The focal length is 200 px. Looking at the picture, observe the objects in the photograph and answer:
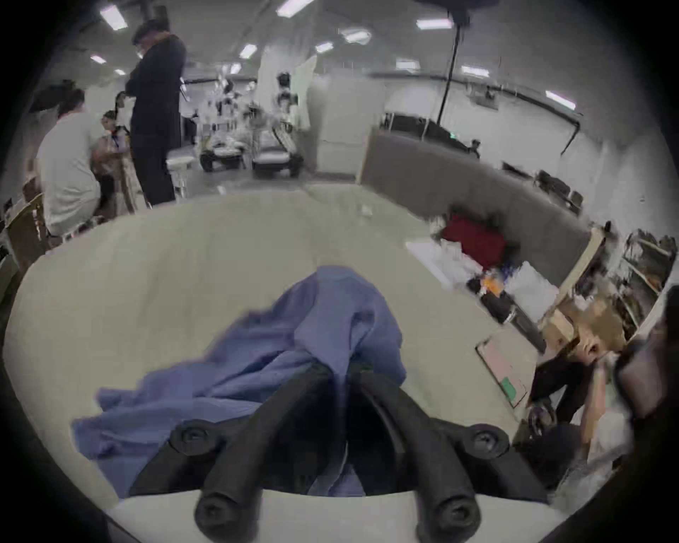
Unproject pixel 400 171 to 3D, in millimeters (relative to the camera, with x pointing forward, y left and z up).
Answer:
(848, -285, 477)

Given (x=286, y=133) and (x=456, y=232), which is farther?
(x=286, y=133)

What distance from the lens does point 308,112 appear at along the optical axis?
2611mm

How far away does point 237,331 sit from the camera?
0.261 m

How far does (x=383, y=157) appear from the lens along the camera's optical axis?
0.903 m

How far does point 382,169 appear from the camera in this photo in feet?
3.045

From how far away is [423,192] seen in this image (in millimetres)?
785

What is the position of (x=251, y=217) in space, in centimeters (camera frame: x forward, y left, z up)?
(57.2, 27.3, 16.8)

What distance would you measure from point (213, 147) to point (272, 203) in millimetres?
3118

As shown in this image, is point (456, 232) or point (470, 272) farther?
point (456, 232)

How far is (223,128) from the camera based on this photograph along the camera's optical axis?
7.635 feet

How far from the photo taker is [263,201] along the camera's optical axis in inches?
26.78

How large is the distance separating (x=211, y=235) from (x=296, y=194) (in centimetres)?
42.6

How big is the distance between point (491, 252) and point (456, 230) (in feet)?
0.478

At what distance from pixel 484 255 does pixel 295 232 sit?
0.602m

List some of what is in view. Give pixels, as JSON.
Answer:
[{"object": "blue short-sleeved shirt", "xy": [257, 367]}]

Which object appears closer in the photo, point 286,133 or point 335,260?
point 335,260

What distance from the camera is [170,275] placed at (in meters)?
0.329
